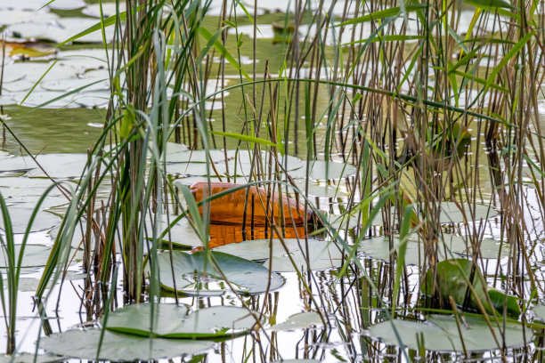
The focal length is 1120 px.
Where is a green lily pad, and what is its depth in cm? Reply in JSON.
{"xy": [118, 345], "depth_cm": 172.9}
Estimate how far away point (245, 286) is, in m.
1.99
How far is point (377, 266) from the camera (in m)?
2.11
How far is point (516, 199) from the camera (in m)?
1.88
